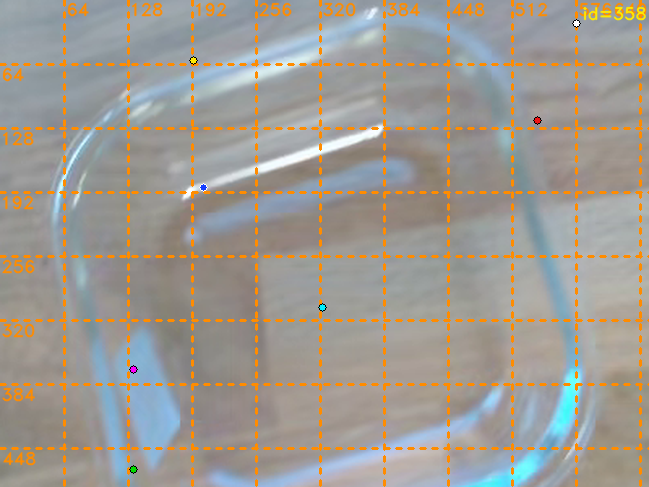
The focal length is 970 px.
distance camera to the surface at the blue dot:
31.1 centimetres
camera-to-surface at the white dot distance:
31.2 centimetres
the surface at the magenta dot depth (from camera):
30.3 centimetres
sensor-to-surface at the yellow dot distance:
31.8 centimetres
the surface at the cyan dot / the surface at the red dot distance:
9.0 centimetres
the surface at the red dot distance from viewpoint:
30.8 centimetres
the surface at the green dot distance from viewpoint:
29.8 centimetres
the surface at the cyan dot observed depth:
30.2 centimetres
